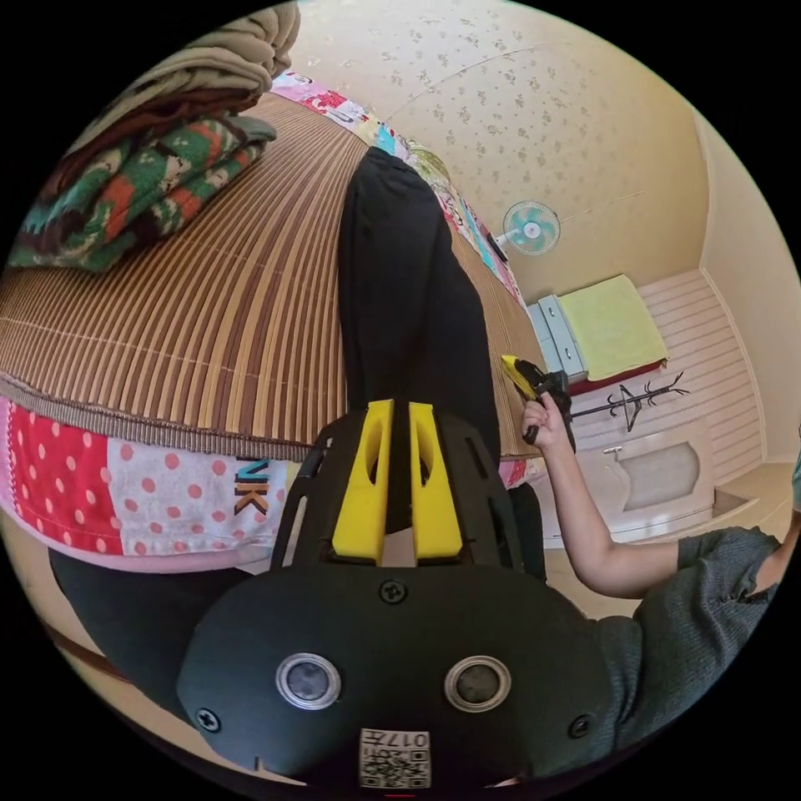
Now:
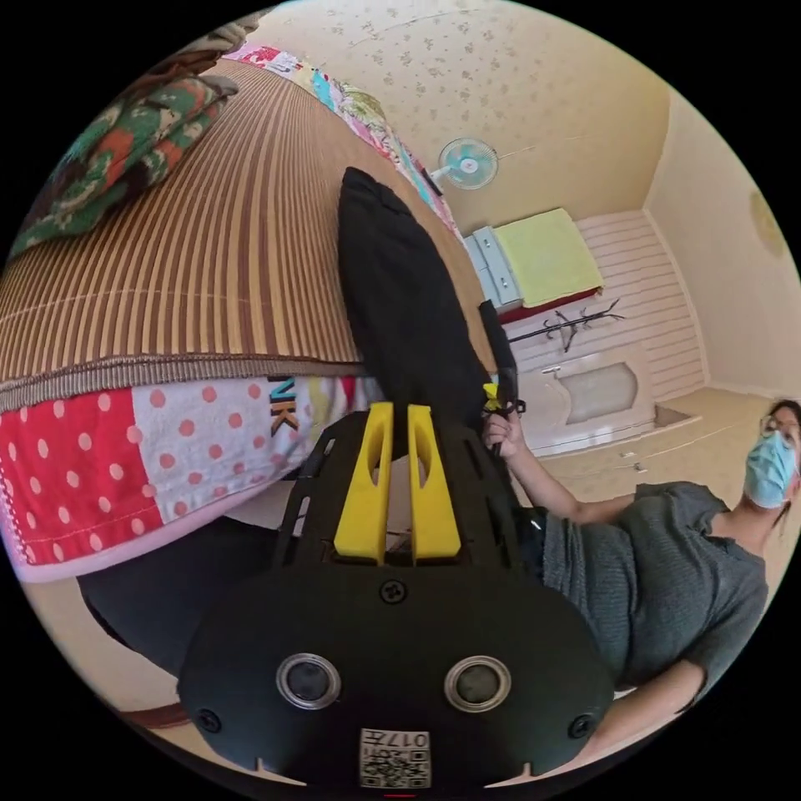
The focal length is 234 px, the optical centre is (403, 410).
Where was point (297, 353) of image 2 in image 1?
[275, 435]
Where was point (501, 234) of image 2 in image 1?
[566, 302]
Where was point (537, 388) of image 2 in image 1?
[597, 469]
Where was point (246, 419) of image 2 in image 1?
[206, 492]
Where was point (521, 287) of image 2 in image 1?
[584, 358]
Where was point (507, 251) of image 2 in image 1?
[572, 321]
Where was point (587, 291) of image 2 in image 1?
[652, 364]
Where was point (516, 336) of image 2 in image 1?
[579, 411]
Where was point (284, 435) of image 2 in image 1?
[249, 516]
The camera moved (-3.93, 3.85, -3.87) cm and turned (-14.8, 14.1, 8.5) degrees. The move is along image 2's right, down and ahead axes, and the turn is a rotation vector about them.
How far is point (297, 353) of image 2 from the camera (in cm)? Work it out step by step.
In image 1: (275, 435)
Lens distortion: too large to triangulate
Depth ≈ 15.5 cm
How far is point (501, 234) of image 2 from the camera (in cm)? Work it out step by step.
In image 1: (566, 302)
Lens distortion: too large to triangulate
Depth ≈ 186.7 cm
